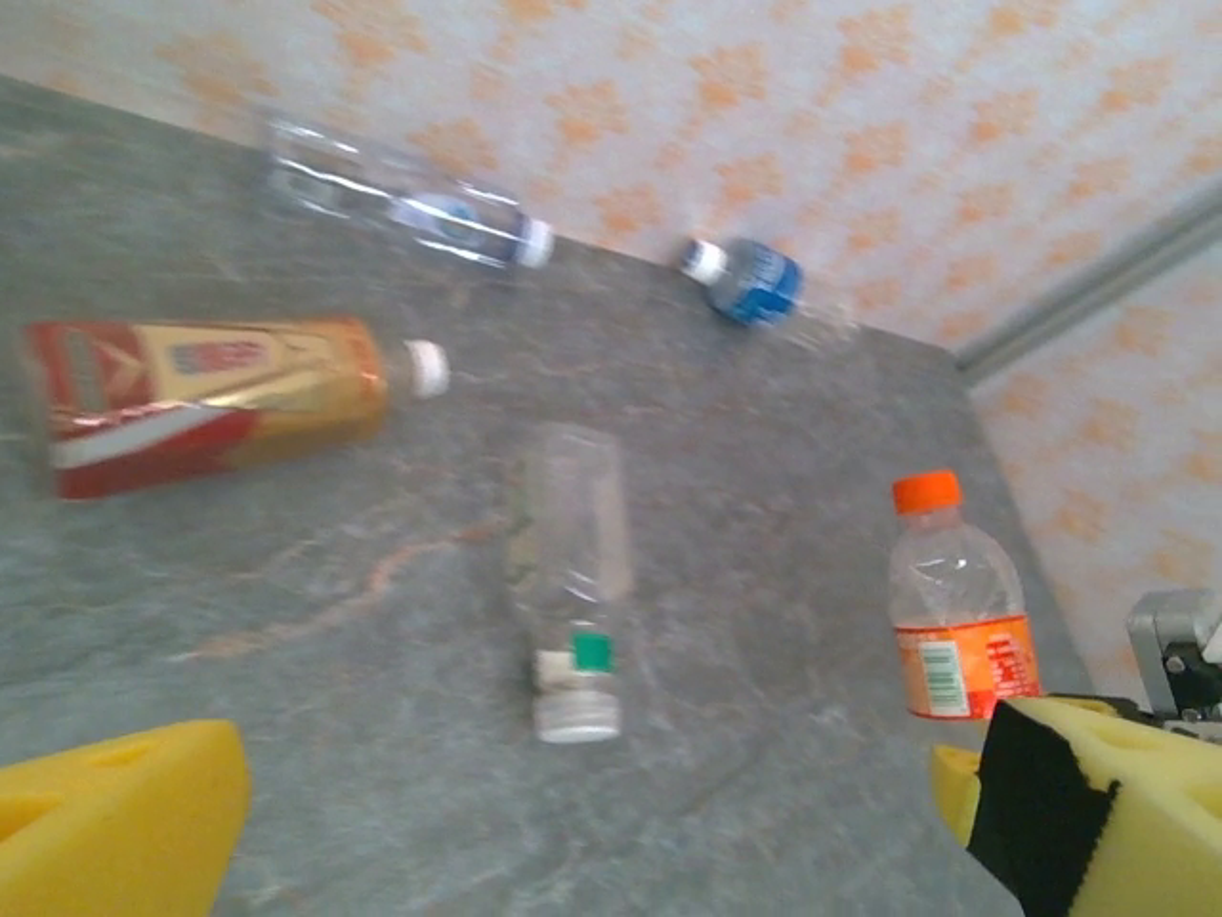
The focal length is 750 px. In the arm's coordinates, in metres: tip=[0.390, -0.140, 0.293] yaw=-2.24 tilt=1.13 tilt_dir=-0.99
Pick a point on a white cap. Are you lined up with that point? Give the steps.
White cap: pixel (577, 719)
Spot straight below the gripper: (229, 877)
Error right in the image ≈ 0.130 m
Error up in the image ≈ 0.069 m
Image right, in the arm's axes = (cos(yaw), sin(yaw)) = (cos(-2.24), sin(-2.24)) = (-0.620, -0.784)
Image up, in the arm's axes = (-sin(yaw), cos(yaw)) = (0.784, -0.620)
Move = error right × image right + error up × image up = 0.130 × (-0.620, -0.784) + 0.069 × (0.784, -0.620) = (-0.027, -0.145) m
Target = tip + move = (0.390, -0.140) + (-0.027, -0.145) = (0.363, -0.285) m
Length of the move = √((-0.027)² + (-0.145)²) = 0.147 m
Lined up (within 0.02 m)? 0.147 ≥ 0.02, so no
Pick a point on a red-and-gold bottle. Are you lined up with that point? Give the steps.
Red-and-gold bottle: pixel (212, 392)
Spot straight below the gripper: (229, 877)
Error right in the image ≈ -0.060 m
Error up in the image ≈ 0.172 m
Image right, in the arm's axes = (cos(yaw), sin(yaw)) = (cos(-2.24), sin(-2.24)) = (-0.620, -0.784)
Image up, in the arm's axes = (-sin(yaw), cos(yaw)) = (0.784, -0.620)
Move = error right × image right + error up × image up = -0.060 × (-0.620, -0.784) + 0.172 × (0.784, -0.620) = (0.172, -0.060) m
Target = tip + move = (0.390, -0.140) + (0.172, -0.060) = (0.562, -0.200) m
Length of the move = √(0.172² + (-0.060)²) = 0.182 m
Lined up (within 0.02 m)? 0.182 ≥ 0.02, so no
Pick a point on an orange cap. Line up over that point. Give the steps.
Orange cap: pixel (927, 493)
Spot straight below the gripper: (229, 877)
Error right in the image ≈ 0.238 m
Error up in the image ≈ 0.157 m
Image right, in the arm's axes = (cos(yaw), sin(yaw)) = (cos(-2.24), sin(-2.24)) = (-0.620, -0.784)
Image up, in the arm's axes = (-sin(yaw), cos(yaw)) = (0.784, -0.620)
Move = error right × image right + error up × image up = 0.238 × (-0.620, -0.784) + 0.157 × (0.784, -0.620) = (-0.024, -0.284) m
Target = tip + move = (0.390, -0.140) + (-0.024, -0.284) = (0.366, -0.424) m
Length of the move = √((-0.024)² + (-0.284)²) = 0.285 m
Lined up before the move (within 0.02 m)? 0.285 ≥ 0.02, so no
